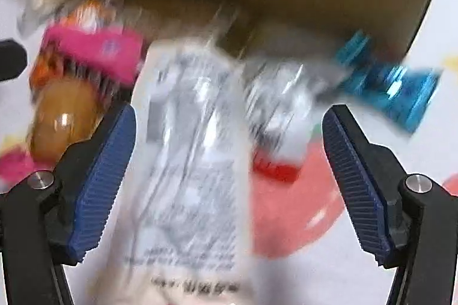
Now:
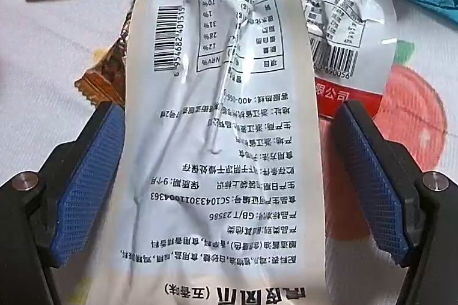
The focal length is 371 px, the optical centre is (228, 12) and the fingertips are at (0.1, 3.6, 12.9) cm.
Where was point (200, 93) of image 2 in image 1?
[177, 159]
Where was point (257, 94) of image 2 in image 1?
[214, 161]
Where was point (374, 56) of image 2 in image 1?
[296, 139]
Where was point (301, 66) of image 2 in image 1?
[243, 144]
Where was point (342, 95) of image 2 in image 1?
[272, 165]
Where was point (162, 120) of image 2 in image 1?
[152, 175]
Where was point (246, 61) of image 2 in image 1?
[207, 139]
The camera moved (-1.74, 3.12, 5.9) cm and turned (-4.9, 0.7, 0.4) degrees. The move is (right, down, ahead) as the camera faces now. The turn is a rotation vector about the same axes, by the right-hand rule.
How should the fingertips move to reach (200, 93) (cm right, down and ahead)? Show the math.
Same point in image 1: (177, 159)
Lens distortion: too large to triangulate
Depth ≈ 11.0 cm
Right of the camera = (x - centre x) · depth / focal length = (200 - 228) · 11.0 / 371 = -0.8 cm
Down from the camera = (y - centre y) · depth / focal length = (93 - 12) · 11.0 / 371 = 2.4 cm
Offset = (right, down, depth) - fingertips = (-0.8, 2.4, 11.0) - (0.1, 3.6, 12.9) = (-0.9, -1.2, -1.9) cm
If I closed now, would that point be between the fingertips? maybe
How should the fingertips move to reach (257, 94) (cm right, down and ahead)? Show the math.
Same point in image 1: (214, 161)
Lens distortion: small
Without the rotation = (214, 161) rotated by (4.9, -0.7, -0.4) degrees = (211, 125)
Shift in x = 211 - 257 = -46 px
Pixels from centre = 211 - 228 = -17 px
Depth = (focal length · move right - pixels from centre · move ahead) / shift = (371 · (-1.74) - (-17) · 5.9) / (-46) = (-645.54 - (-100.3)) / (-46) = -545.24 / (-46) = 11.9 cm
Right of the camera = (x - centre x) · depth / focal length = (257 - 228) · 11.9 / 371 = 0.9 cm
Down from the camera = (y - centre y) · depth / focal length = (94 - 12) · 11.9 / 371 = 2.6 cm
Offset = (right, down, depth) - fingertips = (0.9, 2.6, 11.9) - (0.1, 3.6, 12.9) = (0.8, -1.0, -1.0) cm
If I closed now, would that point be between the fingertips? maybe
